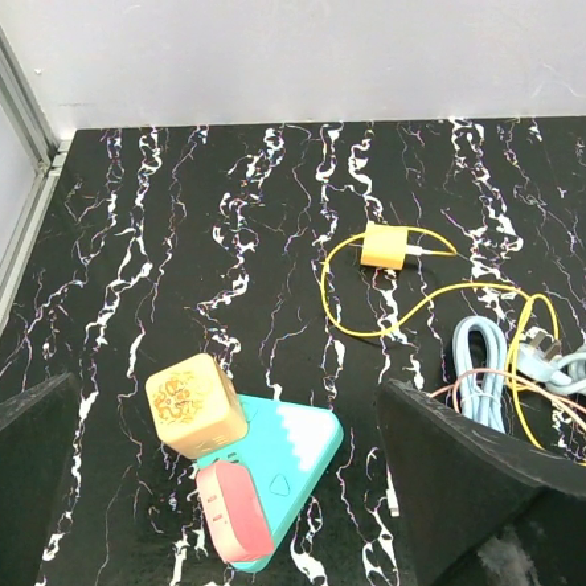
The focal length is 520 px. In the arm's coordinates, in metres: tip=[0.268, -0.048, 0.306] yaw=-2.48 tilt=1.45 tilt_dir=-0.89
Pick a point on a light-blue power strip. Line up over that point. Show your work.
Light-blue power strip: pixel (289, 446)
Spot straight below the gripper: (264, 544)
Error right in the image ~ 0.019 m
Error up in the image ~ 0.074 m
Image right, in the arm's axes = (cos(yaw), sin(yaw)) = (cos(-2.48), sin(-2.48)) = (-0.789, -0.614)
Image up, in the arm's axes = (-sin(yaw), cos(yaw)) = (0.614, -0.789)
Move = error right * image right + error up * image up = 0.019 * (-0.789, -0.614) + 0.074 * (0.614, -0.789) = (0.030, -0.070) m
New position = tip + move = (0.268, -0.048) + (0.030, -0.070) = (0.298, -0.118) m
Distance to move = sqrt(0.030**2 + (-0.070)**2) = 0.076 m
Already lined up (within 0.02 m)? 0.076 >= 0.02, so no
